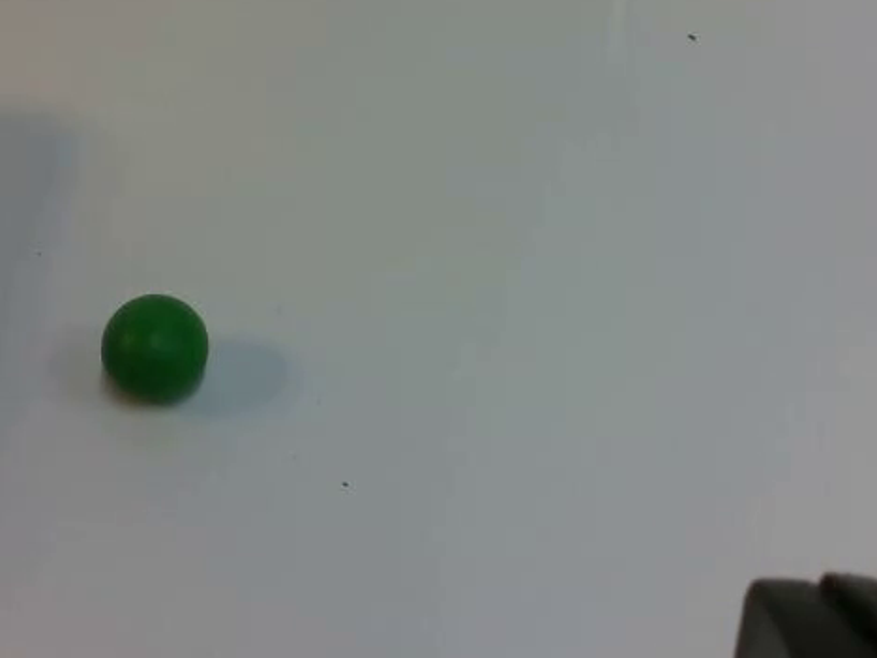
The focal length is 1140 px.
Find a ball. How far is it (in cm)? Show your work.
Position in the image: (156, 347)
Edges: (155, 295), (155, 403)
Apparent size = 403 - 295 = 108 px
Physical size ≈ 4.4 cm
Distance from the camera = focal length × physical size / apparent size = 1140 × 4.4 / 108 = 46.4 cm
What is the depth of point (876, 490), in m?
0.459
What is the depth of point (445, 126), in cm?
60.5
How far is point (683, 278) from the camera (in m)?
0.535
